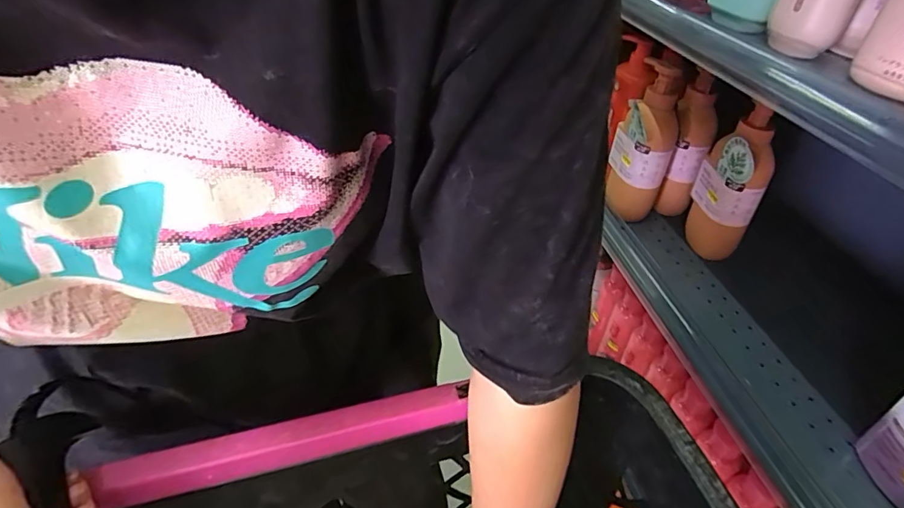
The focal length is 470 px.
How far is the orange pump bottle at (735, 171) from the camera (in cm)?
65.5
